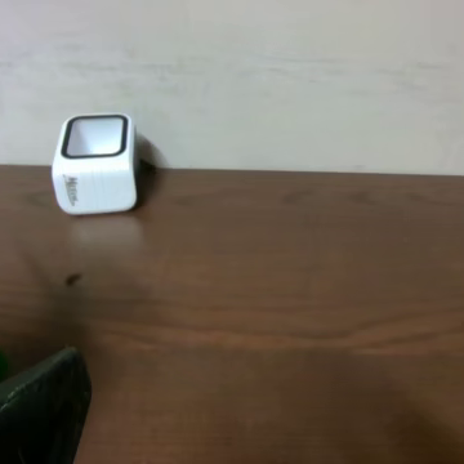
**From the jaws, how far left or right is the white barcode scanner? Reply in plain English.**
The arm's lateral step to align the jaws with the white barcode scanner is 225 millimetres left.

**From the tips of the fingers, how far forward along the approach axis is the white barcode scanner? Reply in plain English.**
The axial distance from the jaws to the white barcode scanner is 383 millimetres.

